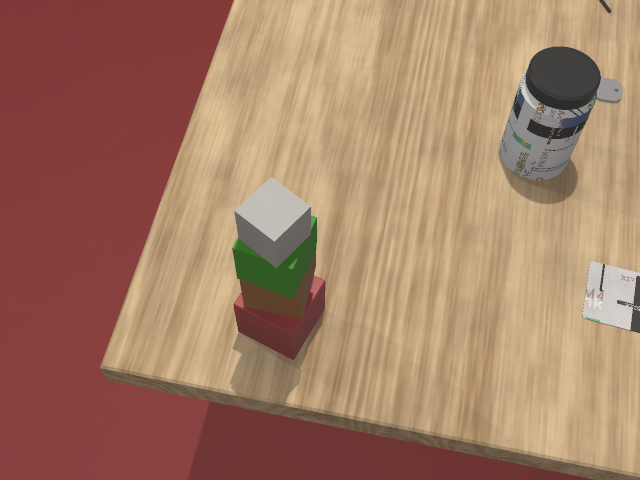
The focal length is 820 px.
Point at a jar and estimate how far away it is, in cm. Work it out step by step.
Pixel: (549, 112)
Endpoints: (521, 176), (575, 49)
Size in the image = √((575 − 521)² + (176 − 49)²) = 138 px
Actual size ≈ 11.7 cm
Distance from the camera = focal length × actual size / size in the image = 820 × 11.7 / 138 = 69.5 cm
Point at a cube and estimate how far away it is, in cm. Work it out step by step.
Pixel: (273, 222)
Endpoints: (250, 197), (298, 246)
Size in the image = √((298 − 250)² + (246 − 197)²) = 69 px
Actual size ≈ 4.5 cm
Distance from the camera = focal length × actual size / size in the image = 820 × 4.5 / 69 = 53.5 cm
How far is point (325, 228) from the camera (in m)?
0.70
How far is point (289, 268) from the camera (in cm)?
52.1
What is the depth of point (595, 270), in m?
0.68
